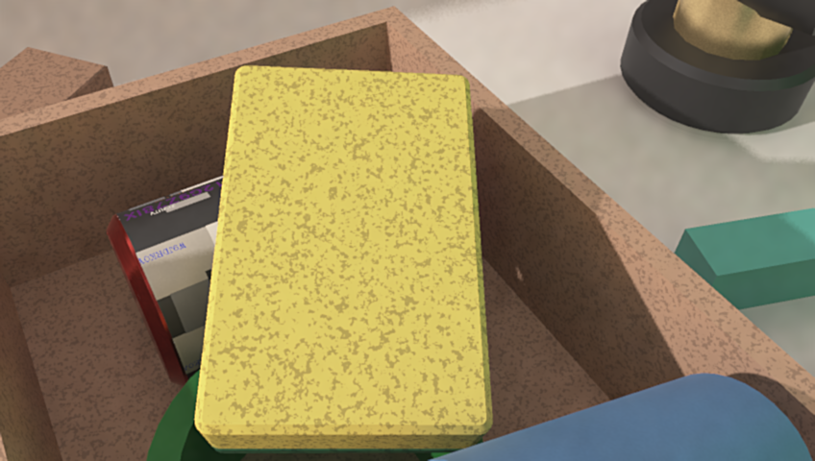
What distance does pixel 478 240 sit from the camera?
0.20 meters

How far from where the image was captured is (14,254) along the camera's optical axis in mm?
287

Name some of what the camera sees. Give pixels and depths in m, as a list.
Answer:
- sponge [346,268]: 0.193 m

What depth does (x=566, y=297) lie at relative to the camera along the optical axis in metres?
0.27

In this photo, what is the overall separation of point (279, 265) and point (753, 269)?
194mm

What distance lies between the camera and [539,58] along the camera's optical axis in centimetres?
43.0

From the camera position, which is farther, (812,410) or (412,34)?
(412,34)

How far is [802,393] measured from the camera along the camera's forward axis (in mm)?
191

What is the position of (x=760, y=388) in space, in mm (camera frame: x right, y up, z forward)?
(99, -44, 200)

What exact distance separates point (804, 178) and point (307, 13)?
0.994 feet

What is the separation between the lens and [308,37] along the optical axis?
0.30m

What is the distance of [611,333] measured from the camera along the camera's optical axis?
0.829ft

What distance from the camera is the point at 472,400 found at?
0.18m

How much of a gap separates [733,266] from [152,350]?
0.758ft

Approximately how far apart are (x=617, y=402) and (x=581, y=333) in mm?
95

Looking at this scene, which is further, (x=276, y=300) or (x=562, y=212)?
(x=562, y=212)

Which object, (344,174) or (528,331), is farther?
(528,331)

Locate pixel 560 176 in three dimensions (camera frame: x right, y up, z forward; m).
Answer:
(0.053, 0.019, 0.247)
